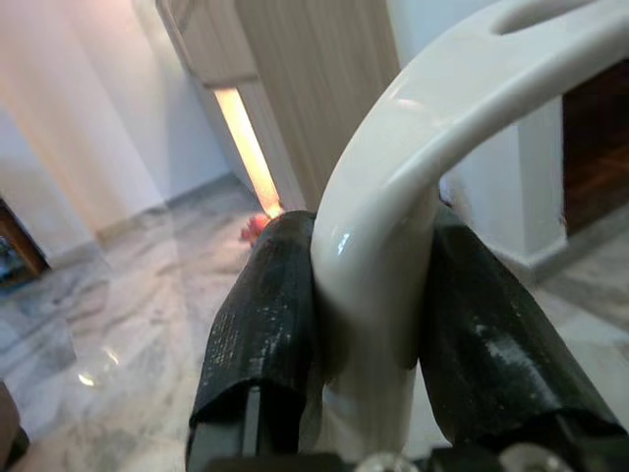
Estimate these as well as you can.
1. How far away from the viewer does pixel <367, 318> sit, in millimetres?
67 mm.
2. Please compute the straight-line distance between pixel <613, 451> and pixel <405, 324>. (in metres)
0.045 m.
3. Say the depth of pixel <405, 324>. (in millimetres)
69 mm.
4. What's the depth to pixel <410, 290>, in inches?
2.6 in.
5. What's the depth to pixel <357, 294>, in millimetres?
65 mm.
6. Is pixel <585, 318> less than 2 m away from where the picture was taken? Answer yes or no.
Yes.
